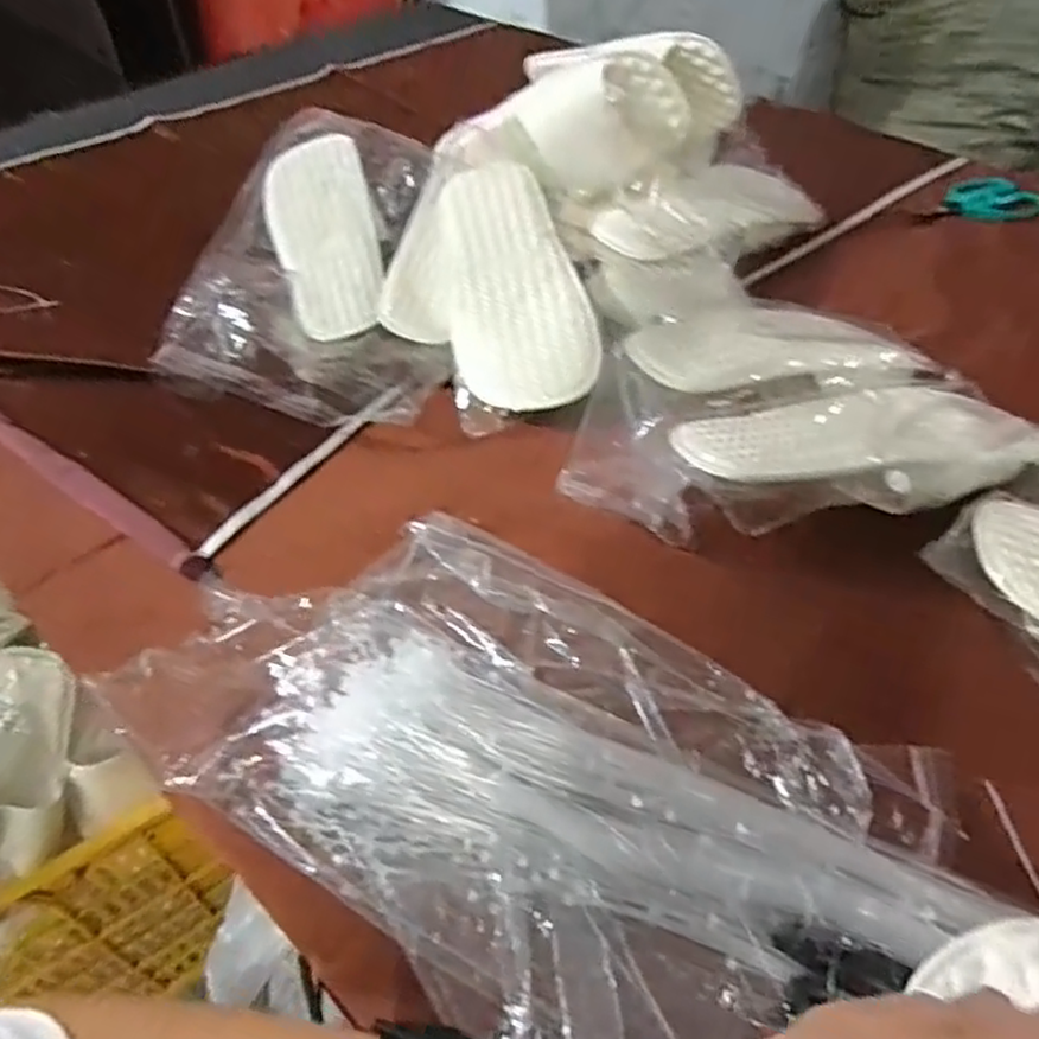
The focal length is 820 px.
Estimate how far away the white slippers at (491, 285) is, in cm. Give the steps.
Opposite edges: (500, 159), (500, 411)
True size ≈ 20.6 cm
Size in pixels = 411 − 159 = 252 px
Depth = focal length × true size ÷ size in pixels = 820 × 20.6 ÷ 252 = 67.0 cm
